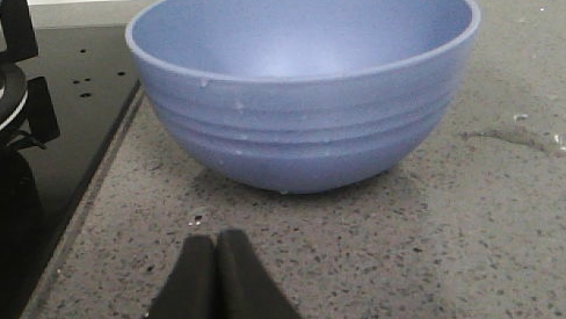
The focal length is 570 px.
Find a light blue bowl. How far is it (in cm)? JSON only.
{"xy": [298, 80], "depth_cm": 18.9}
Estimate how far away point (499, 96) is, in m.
0.321
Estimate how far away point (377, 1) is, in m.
0.296
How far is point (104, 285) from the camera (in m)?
0.216
